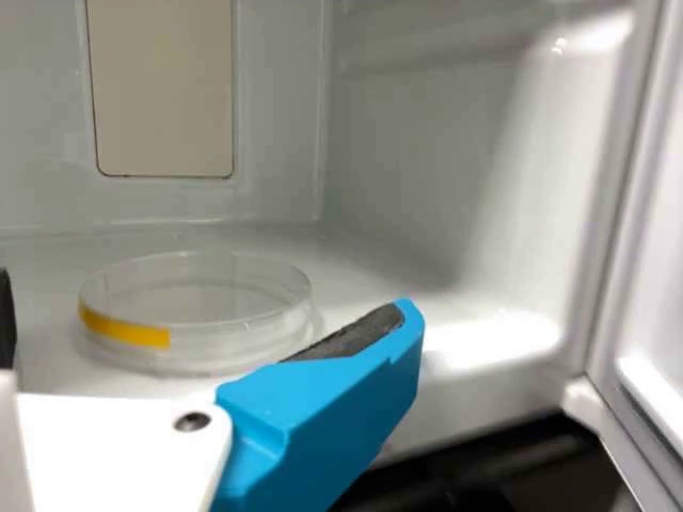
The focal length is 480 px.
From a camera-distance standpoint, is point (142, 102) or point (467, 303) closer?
point (467, 303)

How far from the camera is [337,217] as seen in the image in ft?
1.45

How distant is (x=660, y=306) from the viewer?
0.603ft

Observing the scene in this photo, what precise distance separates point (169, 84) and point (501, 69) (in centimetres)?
25.4

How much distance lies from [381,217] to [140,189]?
196 millimetres

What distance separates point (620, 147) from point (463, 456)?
143 mm

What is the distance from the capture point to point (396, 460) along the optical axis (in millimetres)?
200

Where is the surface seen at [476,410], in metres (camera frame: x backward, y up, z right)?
(-0.208, -0.067, 0.058)

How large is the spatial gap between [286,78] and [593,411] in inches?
13.21

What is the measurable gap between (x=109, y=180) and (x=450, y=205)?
265 millimetres

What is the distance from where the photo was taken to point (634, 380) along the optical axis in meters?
0.18

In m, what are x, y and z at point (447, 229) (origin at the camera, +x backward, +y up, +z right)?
(-0.295, 0.016, 0.065)

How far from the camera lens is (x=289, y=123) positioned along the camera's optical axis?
42.5 centimetres

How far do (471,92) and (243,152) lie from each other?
0.22 m

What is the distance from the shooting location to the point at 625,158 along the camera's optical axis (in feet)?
0.63

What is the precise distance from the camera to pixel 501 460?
211 mm

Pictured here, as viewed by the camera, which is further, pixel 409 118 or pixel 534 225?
pixel 409 118

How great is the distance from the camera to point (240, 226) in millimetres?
432

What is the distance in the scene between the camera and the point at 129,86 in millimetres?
361

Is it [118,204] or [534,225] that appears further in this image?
[118,204]

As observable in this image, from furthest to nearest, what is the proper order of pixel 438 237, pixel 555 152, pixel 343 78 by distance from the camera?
pixel 343 78
pixel 438 237
pixel 555 152

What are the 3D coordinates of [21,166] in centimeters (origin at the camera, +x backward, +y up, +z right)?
(-35.4, 6.5, -23.4)

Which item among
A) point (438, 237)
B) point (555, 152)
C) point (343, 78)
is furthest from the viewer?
point (343, 78)
